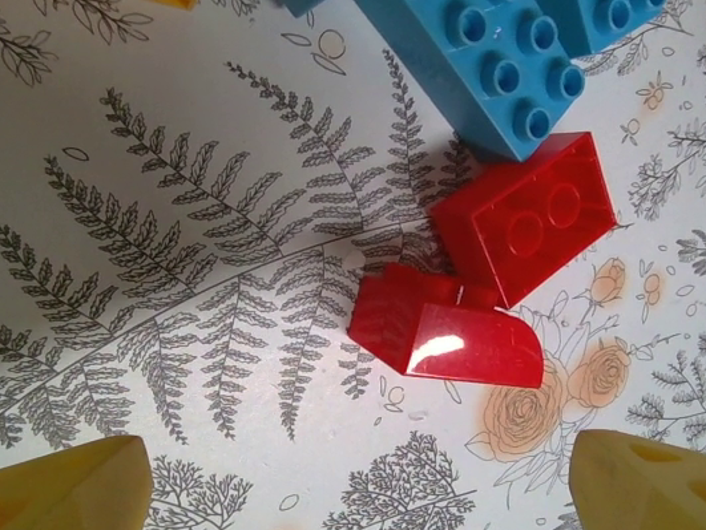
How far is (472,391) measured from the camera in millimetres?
178

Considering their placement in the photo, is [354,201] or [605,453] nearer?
[605,453]

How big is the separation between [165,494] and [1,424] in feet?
0.14

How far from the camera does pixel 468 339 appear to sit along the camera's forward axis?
0.13 meters

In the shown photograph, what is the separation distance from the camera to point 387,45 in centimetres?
14.2

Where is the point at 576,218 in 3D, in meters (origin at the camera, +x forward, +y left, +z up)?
(0.153, -0.066, 0.014)

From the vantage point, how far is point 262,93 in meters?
0.13

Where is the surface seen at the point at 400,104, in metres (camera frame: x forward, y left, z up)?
(0.146, -0.014, 0.045)

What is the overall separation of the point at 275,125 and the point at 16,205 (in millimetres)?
62

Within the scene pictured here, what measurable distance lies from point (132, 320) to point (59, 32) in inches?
2.60

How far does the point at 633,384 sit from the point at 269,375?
159 millimetres

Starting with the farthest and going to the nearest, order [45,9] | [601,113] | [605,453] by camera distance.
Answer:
[601,113] > [45,9] > [605,453]

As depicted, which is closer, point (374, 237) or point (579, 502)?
point (579, 502)

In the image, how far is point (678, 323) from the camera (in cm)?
22.1

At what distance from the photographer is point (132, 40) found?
115mm

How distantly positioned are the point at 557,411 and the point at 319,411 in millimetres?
100

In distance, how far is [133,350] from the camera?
0.13 meters

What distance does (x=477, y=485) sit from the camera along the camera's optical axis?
7.36 inches

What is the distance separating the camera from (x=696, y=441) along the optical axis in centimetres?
24.3

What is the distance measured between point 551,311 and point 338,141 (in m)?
0.10

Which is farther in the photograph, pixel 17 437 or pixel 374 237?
pixel 374 237

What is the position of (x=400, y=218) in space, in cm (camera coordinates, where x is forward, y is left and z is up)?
(15.3, -1.4, 1.4)

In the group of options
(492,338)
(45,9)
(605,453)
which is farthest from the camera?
(492,338)
